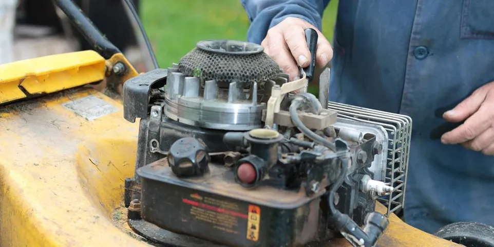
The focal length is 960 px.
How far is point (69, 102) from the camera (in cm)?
137.0
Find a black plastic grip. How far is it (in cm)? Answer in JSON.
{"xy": [312, 50], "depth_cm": 126.1}
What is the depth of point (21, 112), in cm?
129.8
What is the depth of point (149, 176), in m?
1.027
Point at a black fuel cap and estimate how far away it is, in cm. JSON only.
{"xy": [188, 157], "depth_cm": 100.4}
